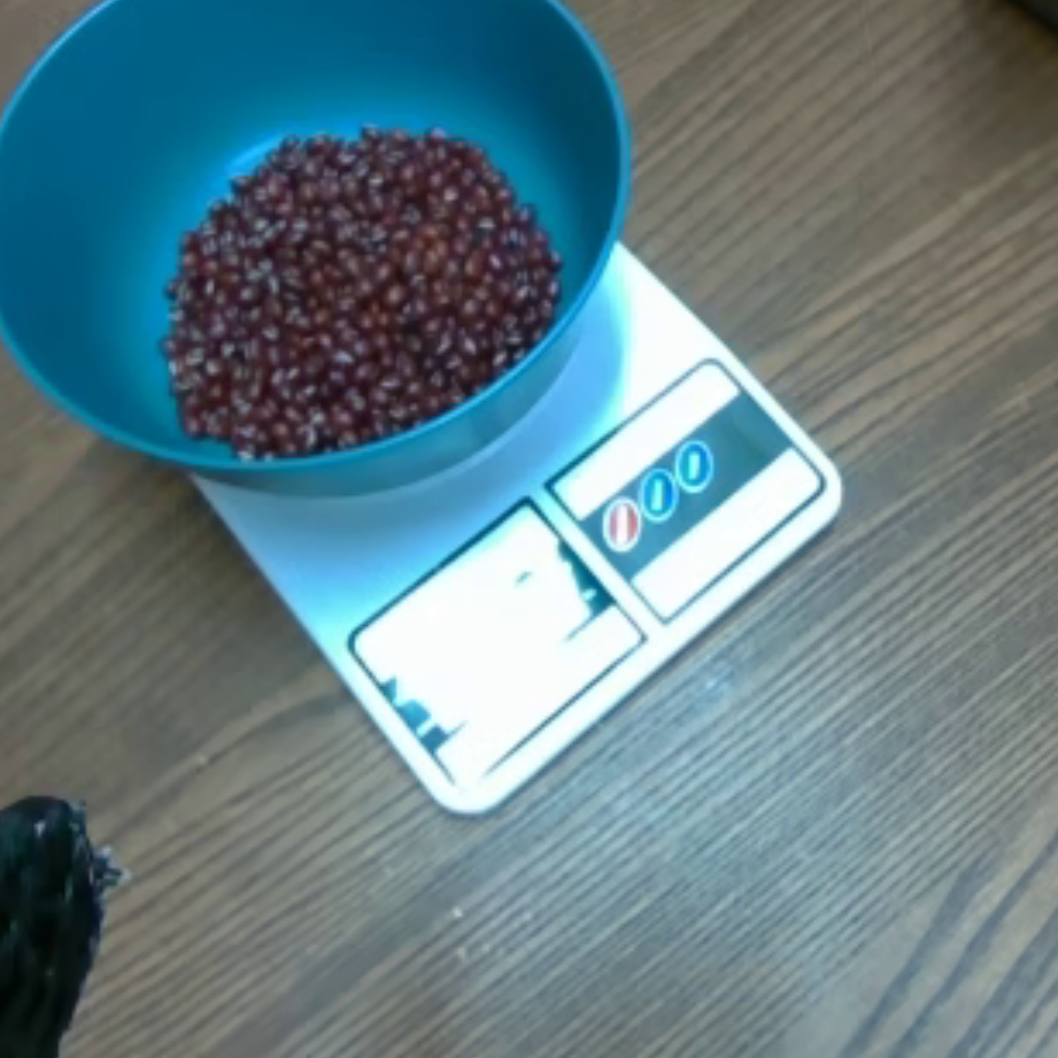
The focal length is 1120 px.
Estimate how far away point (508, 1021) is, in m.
0.299
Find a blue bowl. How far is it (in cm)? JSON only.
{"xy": [304, 32], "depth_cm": 33.9}
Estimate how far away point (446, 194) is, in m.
0.347
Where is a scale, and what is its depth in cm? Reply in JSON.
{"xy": [504, 587], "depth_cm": 32.7}
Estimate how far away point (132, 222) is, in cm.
33.3
